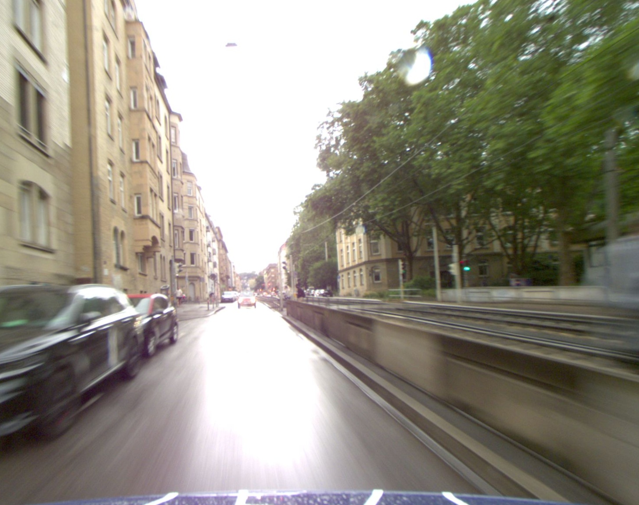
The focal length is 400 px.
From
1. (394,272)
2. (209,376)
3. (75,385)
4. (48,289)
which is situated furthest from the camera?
(394,272)

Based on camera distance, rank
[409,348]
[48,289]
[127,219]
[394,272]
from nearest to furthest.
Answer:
[409,348] → [48,289] → [127,219] → [394,272]

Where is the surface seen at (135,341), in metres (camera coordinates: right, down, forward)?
(-3.37, 1.61, 6.61)

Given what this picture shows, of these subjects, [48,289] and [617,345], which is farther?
[48,289]

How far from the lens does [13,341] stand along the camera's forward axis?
374 cm

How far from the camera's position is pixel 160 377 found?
7.07m

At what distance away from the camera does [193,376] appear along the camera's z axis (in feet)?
23.8

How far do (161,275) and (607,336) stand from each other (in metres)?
29.4

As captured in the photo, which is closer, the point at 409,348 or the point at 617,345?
the point at 617,345

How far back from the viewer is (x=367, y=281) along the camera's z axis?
56.6 metres

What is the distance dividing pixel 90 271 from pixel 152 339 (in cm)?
1051

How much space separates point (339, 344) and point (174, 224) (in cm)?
3051

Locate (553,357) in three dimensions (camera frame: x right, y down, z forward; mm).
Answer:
(4690, 2230, 9194)

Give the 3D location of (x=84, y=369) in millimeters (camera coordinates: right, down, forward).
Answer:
(-2966, 1458, 4439)

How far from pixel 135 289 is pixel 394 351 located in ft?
65.2

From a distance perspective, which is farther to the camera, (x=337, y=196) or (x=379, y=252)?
(x=379, y=252)

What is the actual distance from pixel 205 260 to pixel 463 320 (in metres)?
51.4

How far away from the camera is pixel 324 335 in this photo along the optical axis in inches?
428

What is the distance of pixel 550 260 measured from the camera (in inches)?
2111

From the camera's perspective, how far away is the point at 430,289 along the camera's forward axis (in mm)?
37603

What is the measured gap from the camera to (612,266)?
3.13 m

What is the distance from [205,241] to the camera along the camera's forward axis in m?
62.8

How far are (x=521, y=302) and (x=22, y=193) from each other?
70.0ft
